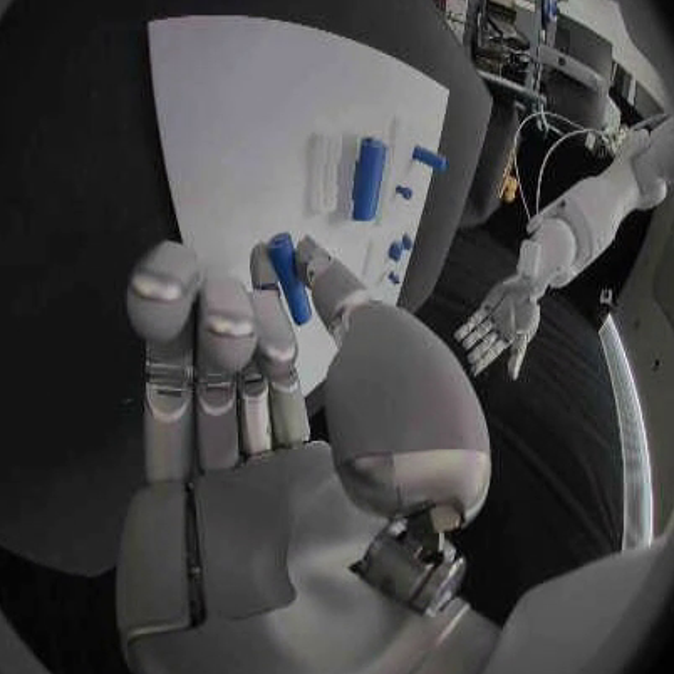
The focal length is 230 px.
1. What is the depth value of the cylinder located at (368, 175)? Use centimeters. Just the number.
18.5
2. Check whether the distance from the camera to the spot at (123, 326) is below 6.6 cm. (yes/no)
no
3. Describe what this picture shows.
A grey robotic hand pinches a blue cylindrical object over a white board with several other blue parts on it, while a second robotic hand hangs open off to the right.
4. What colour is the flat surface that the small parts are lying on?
White
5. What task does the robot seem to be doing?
It seems to be picking up or placing a blue part on a white board.
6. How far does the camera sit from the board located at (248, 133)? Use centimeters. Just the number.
11.9
